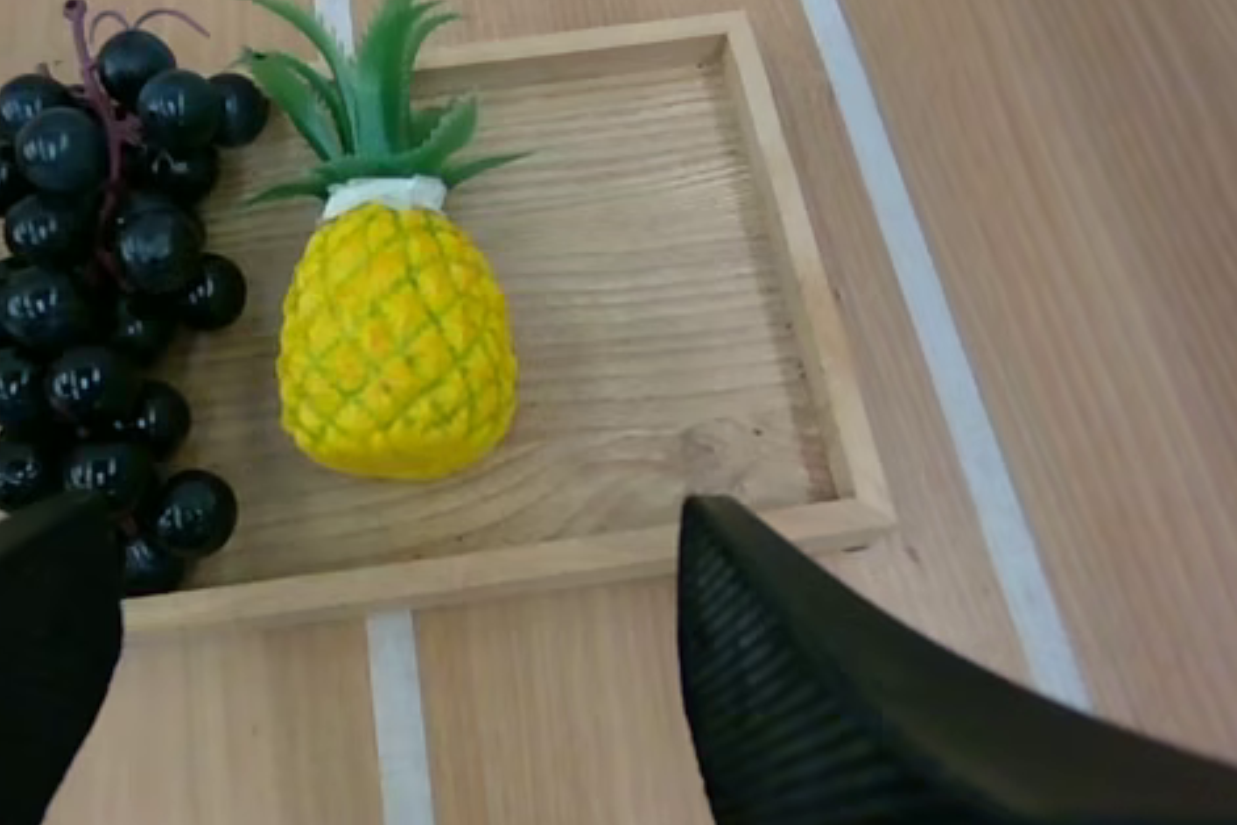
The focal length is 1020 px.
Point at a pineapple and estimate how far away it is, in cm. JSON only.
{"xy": [395, 363], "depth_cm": 22.5}
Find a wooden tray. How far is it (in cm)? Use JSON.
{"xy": [681, 345], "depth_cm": 28.7}
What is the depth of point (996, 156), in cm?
32.0
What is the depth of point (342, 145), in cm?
26.9
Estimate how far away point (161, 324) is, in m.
0.265
